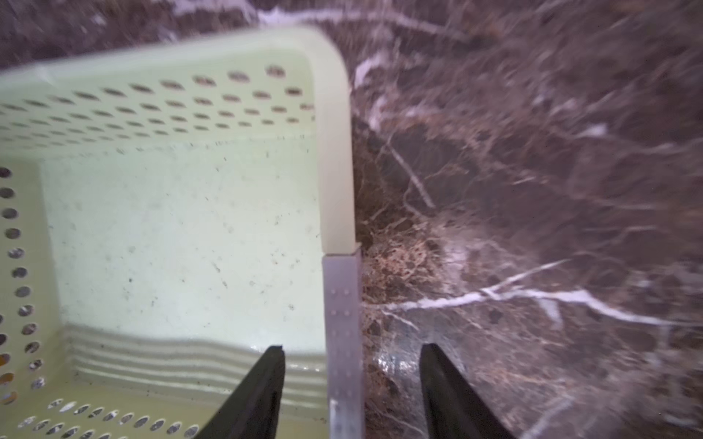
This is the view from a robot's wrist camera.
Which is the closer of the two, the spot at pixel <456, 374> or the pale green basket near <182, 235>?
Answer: The spot at pixel <456, 374>.
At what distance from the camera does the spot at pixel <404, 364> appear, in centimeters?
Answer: 16.4 cm.
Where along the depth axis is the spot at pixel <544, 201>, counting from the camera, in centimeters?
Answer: 13.9 cm.
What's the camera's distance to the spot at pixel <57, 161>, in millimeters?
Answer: 205 mm.
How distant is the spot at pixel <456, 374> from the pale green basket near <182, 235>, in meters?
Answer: 0.196 m.
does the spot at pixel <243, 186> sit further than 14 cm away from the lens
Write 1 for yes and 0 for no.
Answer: 1
